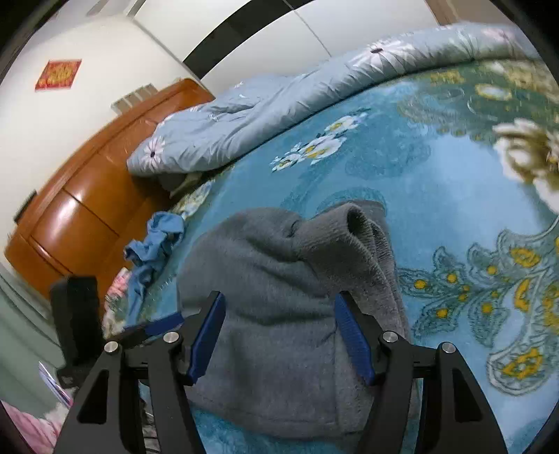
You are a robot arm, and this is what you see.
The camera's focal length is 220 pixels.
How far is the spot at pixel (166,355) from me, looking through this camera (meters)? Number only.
0.061
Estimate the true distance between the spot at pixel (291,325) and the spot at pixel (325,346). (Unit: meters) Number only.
0.028
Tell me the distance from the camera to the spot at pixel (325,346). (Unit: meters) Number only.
0.120
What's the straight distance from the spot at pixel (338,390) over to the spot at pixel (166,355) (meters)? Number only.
0.091
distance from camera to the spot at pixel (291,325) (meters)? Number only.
0.136
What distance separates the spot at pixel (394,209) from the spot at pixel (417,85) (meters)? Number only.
0.362
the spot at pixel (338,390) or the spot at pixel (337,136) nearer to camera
spot at pixel (338,390)
